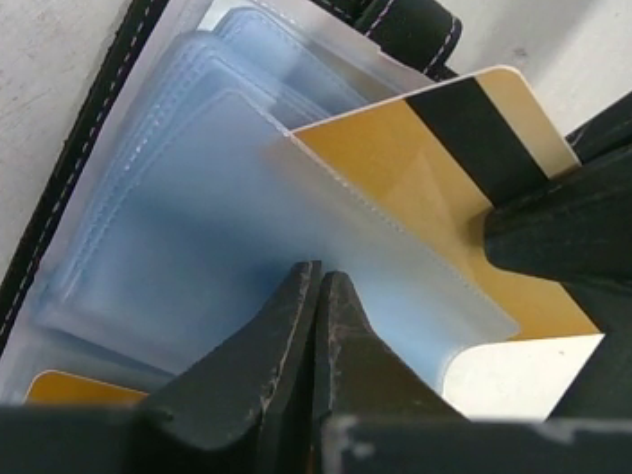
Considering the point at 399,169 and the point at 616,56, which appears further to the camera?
the point at 616,56

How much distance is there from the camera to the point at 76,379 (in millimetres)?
133

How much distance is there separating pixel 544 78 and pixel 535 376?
0.284ft

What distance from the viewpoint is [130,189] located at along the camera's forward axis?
0.13 meters

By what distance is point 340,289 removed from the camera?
0.13 m

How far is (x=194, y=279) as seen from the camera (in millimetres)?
137

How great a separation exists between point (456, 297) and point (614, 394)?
0.10 m

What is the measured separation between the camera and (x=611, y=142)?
110mm

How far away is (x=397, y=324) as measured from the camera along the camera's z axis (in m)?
0.16

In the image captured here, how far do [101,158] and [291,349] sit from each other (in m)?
0.06

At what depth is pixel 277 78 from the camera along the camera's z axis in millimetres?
133

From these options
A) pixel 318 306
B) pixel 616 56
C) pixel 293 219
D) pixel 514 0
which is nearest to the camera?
pixel 318 306

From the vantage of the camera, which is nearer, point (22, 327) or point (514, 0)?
point (22, 327)

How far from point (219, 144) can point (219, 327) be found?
0.04 m

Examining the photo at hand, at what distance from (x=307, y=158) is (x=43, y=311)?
0.06 metres

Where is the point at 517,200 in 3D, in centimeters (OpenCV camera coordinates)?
(3.6, -0.7, 12.5)

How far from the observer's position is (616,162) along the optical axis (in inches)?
4.15

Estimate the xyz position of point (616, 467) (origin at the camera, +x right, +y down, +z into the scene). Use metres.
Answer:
(0.014, 0.011, 0.032)

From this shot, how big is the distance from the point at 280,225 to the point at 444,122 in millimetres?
43

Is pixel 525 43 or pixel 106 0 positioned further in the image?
pixel 525 43

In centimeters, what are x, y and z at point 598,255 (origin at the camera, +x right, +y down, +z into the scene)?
(4.8, 0.3, 11.7)

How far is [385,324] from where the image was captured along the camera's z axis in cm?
16.3

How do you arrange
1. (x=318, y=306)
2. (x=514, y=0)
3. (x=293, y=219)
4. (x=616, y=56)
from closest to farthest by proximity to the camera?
(x=318, y=306) < (x=293, y=219) < (x=514, y=0) < (x=616, y=56)
